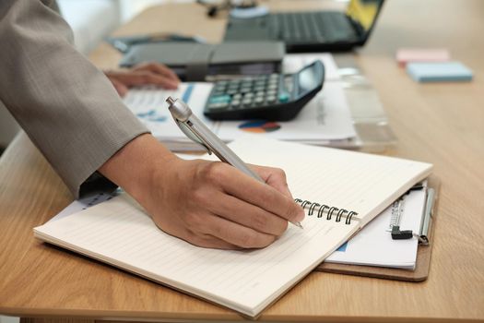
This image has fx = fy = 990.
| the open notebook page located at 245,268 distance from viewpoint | 0.75 meters. |
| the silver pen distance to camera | 0.78 meters. |
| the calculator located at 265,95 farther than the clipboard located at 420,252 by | 0.26 meters. |
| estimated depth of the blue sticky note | 1.21 meters. |
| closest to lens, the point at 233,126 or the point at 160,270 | The point at 160,270. |
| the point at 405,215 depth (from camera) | 0.82 meters. |
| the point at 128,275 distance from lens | 0.77 meters. |
